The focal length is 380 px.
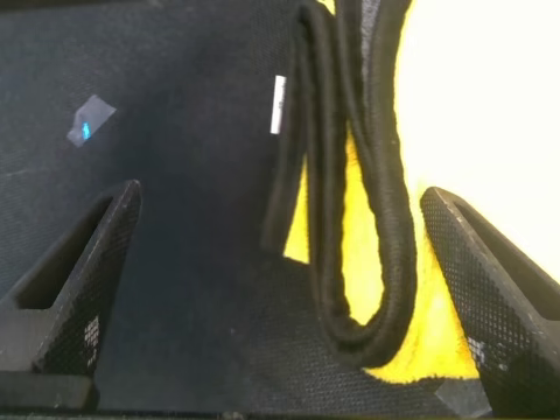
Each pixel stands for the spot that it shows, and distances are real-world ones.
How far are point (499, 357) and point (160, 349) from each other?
0.404 feet

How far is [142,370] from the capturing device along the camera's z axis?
0.511 feet

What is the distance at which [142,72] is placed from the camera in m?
0.175

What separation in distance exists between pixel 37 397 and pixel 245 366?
0.333ft

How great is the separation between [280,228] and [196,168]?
4.6 cm

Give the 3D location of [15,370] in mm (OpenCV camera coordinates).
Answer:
(-45, 28, 61)

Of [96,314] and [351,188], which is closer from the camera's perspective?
[96,314]

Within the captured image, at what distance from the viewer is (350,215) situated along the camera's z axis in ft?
0.457

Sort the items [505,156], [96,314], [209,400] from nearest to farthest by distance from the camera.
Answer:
[96,314]
[505,156]
[209,400]

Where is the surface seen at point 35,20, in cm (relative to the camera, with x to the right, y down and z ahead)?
(-13.0, -10.1, 19.1)

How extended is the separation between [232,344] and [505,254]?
102 mm

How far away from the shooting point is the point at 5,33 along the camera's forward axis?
0.632 ft

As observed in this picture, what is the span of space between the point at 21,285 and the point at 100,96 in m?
0.127

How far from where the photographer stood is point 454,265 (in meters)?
0.108

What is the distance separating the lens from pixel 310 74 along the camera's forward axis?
0.497ft

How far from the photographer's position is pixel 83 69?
0.181m

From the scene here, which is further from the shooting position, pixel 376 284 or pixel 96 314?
pixel 376 284

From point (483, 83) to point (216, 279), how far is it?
11.9 centimetres

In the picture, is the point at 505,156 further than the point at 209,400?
No

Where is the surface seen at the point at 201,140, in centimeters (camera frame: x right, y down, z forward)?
(-3.5, -3.1, 16.5)

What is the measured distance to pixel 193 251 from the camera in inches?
6.24

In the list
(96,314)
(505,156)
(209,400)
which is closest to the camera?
(96,314)

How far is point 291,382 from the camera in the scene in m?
0.147
